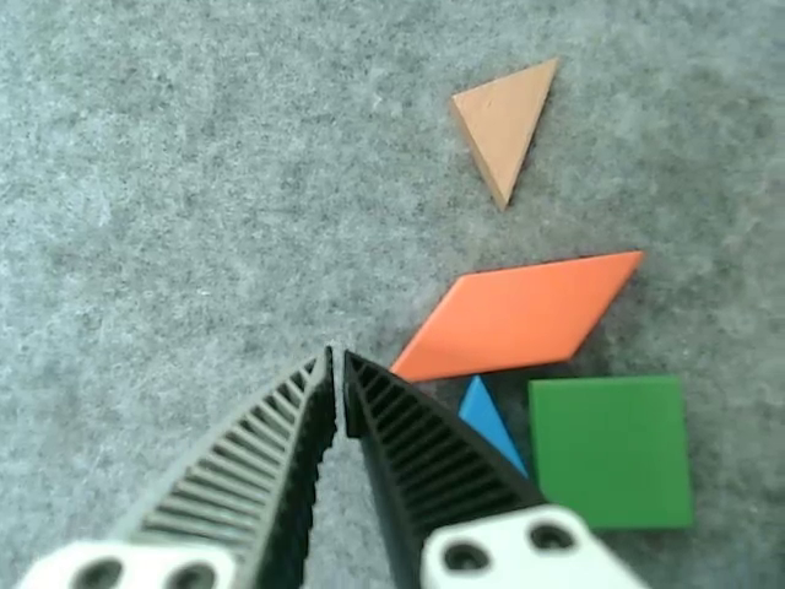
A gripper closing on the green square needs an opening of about 0.037 m.
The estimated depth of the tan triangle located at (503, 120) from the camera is 0.158 m.
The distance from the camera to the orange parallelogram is 0.137 m.
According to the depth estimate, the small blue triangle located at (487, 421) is 0.134 m from the camera.
